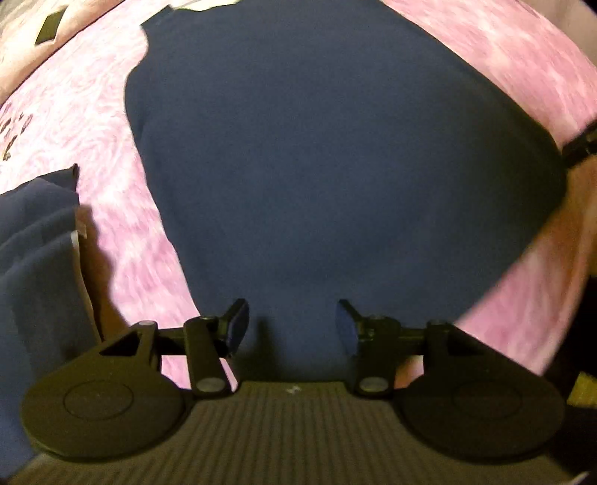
In the comparison between pixel (450, 96) and pixel (499, 241), the closer to the camera is pixel (499, 241).
Between pixel (499, 241) and pixel (497, 233), the distance is 0.7 centimetres.
From the viewpoint of this photo, pixel (163, 293) is 21.0 centimetres away.
Between pixel (497, 233) and pixel (102, 118), the more distant from the lens is pixel (102, 118).
